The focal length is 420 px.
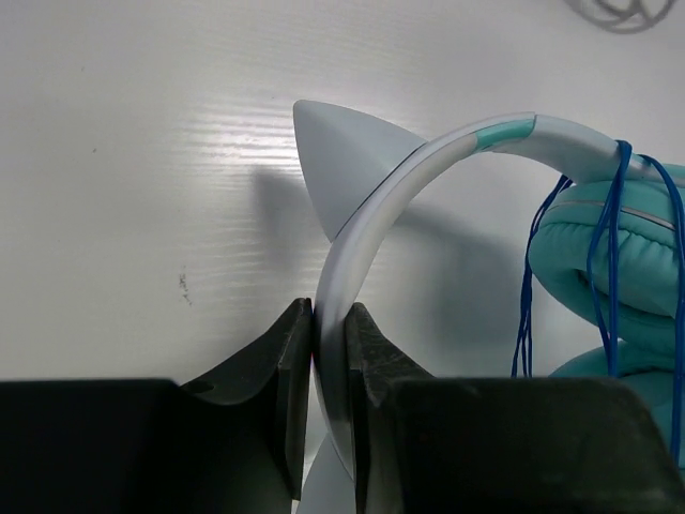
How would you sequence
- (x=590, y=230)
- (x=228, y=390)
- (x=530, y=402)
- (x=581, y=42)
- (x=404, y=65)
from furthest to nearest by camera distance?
(x=581, y=42)
(x=404, y=65)
(x=590, y=230)
(x=228, y=390)
(x=530, y=402)

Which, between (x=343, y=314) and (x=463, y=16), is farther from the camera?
(x=463, y=16)

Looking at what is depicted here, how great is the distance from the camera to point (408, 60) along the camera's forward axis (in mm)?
220

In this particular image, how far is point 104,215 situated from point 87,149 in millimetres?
27

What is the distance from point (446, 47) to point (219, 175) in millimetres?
144

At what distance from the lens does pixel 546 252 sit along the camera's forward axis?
163mm

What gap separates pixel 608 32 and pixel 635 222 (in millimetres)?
208

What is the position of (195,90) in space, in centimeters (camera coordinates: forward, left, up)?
(18.0, 6.5, 7.5)

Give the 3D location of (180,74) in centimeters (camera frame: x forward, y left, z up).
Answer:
(17.8, 7.1, 8.1)

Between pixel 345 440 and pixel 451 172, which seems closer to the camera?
pixel 345 440

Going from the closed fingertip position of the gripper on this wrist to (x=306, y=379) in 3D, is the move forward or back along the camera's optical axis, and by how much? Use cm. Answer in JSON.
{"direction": "back", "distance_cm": 3.1}

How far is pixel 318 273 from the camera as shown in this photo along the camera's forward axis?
199 millimetres

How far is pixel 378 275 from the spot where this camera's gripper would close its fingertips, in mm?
66

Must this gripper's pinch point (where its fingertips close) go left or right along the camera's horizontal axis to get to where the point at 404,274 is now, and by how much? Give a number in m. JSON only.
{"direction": "right", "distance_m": 0.036}

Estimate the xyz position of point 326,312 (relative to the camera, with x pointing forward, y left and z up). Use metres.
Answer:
(0.123, 0.005, -0.014)

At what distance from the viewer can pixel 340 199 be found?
13.6cm

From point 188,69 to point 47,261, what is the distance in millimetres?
98

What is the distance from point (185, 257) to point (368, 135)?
0.309 feet

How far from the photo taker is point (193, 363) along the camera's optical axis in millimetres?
178

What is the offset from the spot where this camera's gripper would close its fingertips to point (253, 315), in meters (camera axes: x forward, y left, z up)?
(0.038, 0.035, -0.007)

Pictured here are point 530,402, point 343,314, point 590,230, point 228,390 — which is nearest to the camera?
point 530,402

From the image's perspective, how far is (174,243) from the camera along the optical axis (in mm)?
176

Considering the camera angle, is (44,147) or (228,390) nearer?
(228,390)

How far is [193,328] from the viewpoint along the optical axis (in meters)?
0.178

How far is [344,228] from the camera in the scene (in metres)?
0.129

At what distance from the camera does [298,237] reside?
19.6 cm

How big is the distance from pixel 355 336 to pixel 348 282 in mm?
21
